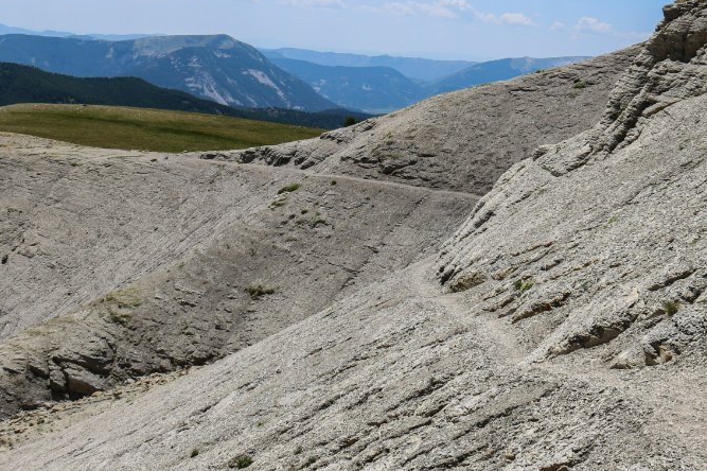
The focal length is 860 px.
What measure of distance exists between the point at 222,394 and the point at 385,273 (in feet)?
78.1

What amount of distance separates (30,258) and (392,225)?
1082 inches

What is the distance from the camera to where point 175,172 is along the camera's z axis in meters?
72.2

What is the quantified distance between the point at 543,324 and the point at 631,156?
1611 centimetres

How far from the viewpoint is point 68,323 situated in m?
49.5

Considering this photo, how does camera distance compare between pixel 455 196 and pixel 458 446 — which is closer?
pixel 458 446

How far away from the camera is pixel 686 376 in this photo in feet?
61.2

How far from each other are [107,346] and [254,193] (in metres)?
21.6

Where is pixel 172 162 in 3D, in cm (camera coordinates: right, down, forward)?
(-1559, -624, 7381)

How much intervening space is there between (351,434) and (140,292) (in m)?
32.3

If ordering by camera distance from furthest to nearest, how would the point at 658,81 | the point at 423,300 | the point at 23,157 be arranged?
1. the point at 23,157
2. the point at 658,81
3. the point at 423,300

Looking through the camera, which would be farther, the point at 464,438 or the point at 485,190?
the point at 485,190

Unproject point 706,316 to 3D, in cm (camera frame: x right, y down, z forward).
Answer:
(805, 185, 2006)

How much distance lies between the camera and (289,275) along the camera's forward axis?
2192 inches

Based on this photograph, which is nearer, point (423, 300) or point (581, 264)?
point (581, 264)

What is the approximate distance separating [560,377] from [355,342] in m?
12.2

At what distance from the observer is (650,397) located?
17968mm

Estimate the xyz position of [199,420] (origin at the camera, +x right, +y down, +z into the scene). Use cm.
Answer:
(-547, 657, 3069)

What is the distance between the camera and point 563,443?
17.3 meters

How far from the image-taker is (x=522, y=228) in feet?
121

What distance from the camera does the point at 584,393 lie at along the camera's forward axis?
1892 centimetres

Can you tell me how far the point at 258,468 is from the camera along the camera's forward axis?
2318 cm

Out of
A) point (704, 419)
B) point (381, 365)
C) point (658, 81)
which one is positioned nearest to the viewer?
point (704, 419)
